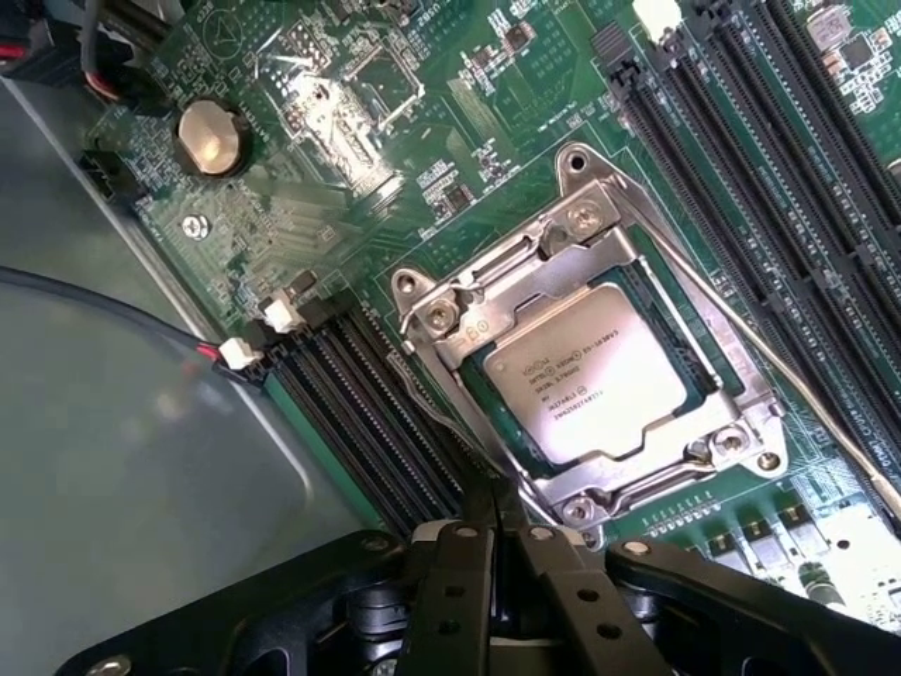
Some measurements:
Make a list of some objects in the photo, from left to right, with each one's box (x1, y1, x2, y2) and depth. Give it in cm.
- black cable: [0, 266, 215, 351]; 14.0 cm
- black cable: [80, 0, 103, 75]; 13.1 cm
- green motherboard: [87, 0, 901, 631]; 15.0 cm
- silver screw: [182, 215, 211, 241]; 17.2 cm
- black RAM slot: [273, 365, 420, 534]; 18.2 cm
- metal CPU socket bracket: [391, 144, 788, 544]; 14.1 cm
- silver screw: [396, 275, 417, 296]; 16.2 cm
- silver screw: [427, 299, 458, 331]; 15.5 cm
- silver screw: [563, 496, 596, 525]; 16.2 cm
- silver screw: [566, 200, 604, 239]; 13.7 cm
- silver screw: [712, 427, 750, 453]; 14.5 cm
- black RAM slot: [755, 0, 901, 224]; 11.8 cm
- silver screw: [757, 452, 781, 472]; 15.0 cm

